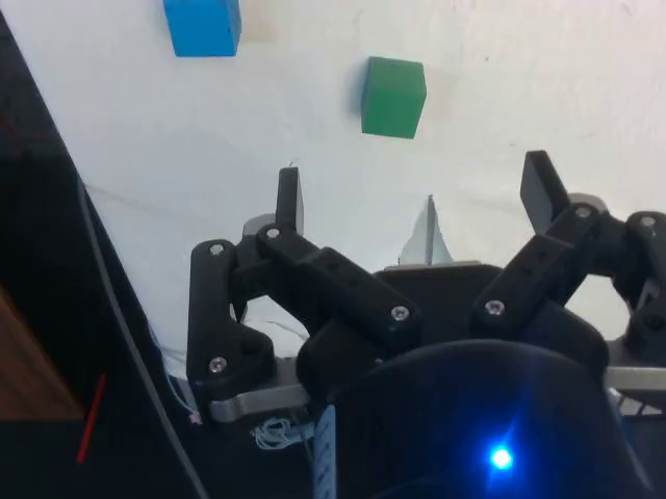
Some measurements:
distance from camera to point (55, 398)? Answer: The depth is 105.7cm.
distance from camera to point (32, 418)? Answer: The depth is 110.5cm.
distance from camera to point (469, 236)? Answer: The depth is 74.2cm.
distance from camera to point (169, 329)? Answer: The depth is 88.8cm.
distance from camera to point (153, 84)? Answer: The depth is 60.1cm.
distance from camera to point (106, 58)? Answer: The depth is 58.1cm.
